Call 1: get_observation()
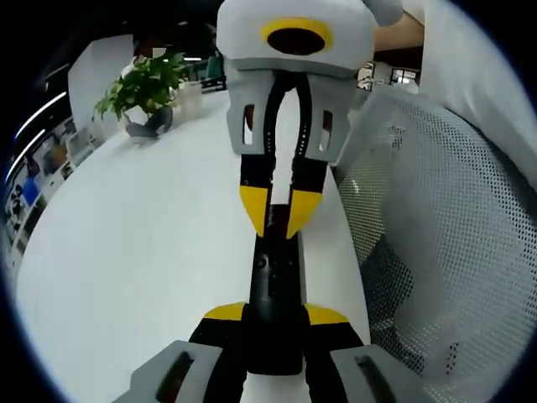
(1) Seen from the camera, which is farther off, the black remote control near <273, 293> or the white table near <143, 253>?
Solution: The white table is further.
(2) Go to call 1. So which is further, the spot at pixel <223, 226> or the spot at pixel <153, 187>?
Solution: The spot at pixel <153, 187> is deeper.
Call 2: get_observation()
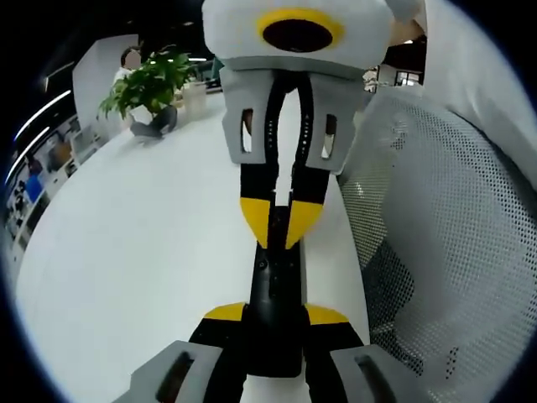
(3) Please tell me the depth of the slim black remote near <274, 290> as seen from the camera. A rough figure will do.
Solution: Its depth is about 12 centimeters.
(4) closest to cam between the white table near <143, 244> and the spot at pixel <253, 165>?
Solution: The spot at pixel <253, 165>, I think.
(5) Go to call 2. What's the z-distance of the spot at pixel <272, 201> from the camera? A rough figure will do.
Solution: Roughly 12 centimeters from the viewpoint.
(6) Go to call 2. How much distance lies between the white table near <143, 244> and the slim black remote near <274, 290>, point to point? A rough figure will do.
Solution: ~16 centimeters
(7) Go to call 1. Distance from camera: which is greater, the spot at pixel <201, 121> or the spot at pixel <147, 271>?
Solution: The spot at pixel <201, 121> sits farther back.
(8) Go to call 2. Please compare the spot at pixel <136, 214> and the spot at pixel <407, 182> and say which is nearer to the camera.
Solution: Pretty sure it's the spot at pixel <407, 182>.
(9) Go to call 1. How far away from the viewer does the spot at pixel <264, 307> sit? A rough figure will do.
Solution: About 11 centimeters.
